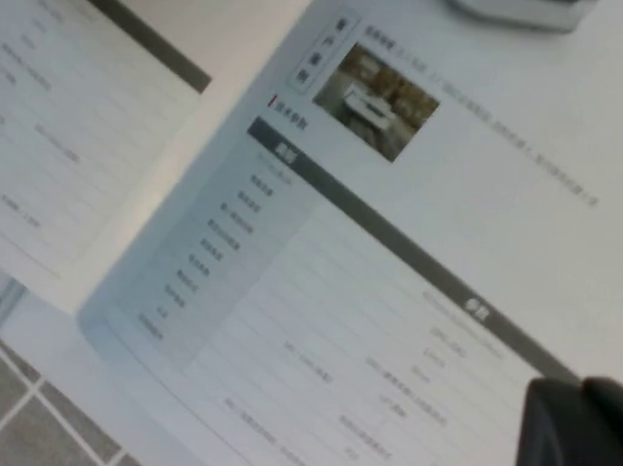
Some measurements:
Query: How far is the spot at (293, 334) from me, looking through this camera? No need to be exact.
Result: I'd say 0.28 m.
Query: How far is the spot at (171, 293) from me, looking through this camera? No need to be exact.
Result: I'd say 0.30 m.
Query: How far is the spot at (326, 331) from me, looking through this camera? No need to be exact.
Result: I'd say 0.28 m.
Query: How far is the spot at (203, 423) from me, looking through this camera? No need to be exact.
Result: I'd say 0.29 m.
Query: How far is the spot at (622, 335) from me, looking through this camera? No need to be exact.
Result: I'd say 0.28 m.
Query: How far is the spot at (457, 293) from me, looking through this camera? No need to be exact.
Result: I'd say 0.28 m.
